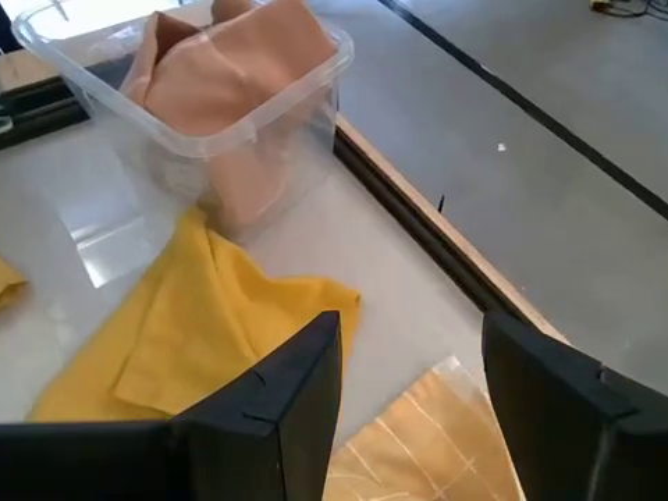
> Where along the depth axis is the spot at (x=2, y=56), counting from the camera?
about 62 centimetres
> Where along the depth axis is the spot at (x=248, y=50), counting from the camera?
about 38 centimetres
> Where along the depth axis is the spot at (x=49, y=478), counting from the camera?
about 4 centimetres
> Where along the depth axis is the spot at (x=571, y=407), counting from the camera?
about 6 centimetres
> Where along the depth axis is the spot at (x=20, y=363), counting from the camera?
about 39 centimetres
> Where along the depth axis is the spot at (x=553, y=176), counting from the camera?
about 162 centimetres
